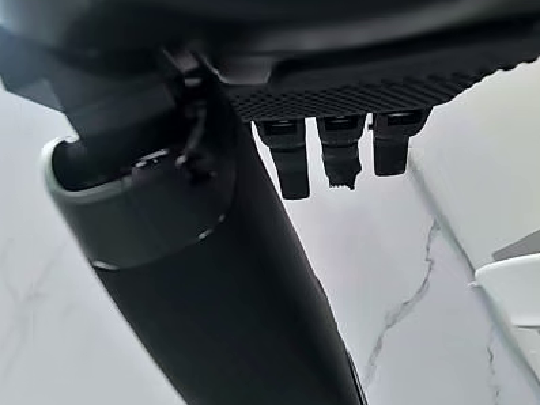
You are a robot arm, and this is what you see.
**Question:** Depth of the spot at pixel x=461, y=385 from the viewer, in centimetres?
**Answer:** about 46.0 cm

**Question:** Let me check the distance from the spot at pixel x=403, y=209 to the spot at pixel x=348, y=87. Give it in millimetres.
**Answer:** about 487 mm

